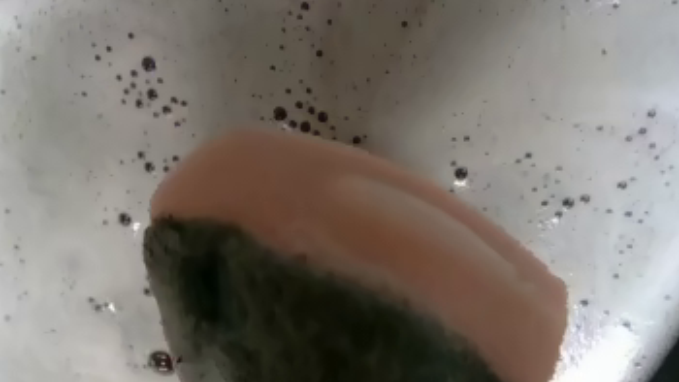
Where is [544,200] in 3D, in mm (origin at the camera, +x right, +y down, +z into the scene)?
(42, 2, 132)

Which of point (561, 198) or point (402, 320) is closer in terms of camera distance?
point (402, 320)

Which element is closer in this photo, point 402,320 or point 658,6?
point 402,320

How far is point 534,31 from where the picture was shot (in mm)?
119

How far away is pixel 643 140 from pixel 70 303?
0.140m

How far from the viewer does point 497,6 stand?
0.118 meters

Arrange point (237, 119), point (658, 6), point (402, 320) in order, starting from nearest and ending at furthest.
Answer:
point (402, 320) < point (658, 6) < point (237, 119)

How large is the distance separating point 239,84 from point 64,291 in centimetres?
7.6

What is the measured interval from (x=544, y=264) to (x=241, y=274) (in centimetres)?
7.7

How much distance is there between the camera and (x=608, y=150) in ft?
0.412

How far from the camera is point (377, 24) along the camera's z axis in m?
0.123

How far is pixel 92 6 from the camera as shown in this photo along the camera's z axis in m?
0.129

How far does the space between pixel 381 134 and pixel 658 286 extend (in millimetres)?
67

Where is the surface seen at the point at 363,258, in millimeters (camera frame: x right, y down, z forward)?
(3, 10, 87)

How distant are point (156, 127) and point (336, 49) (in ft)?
0.143

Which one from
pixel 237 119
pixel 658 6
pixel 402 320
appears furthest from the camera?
pixel 237 119

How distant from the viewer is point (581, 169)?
0.128 meters

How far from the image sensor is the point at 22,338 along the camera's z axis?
0.556ft

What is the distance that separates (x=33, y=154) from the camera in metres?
0.145

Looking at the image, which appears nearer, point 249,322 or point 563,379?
point 249,322

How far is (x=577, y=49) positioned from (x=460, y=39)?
21 millimetres

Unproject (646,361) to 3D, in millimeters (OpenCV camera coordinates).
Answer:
(69, 38, 141)

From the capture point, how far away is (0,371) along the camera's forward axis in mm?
176
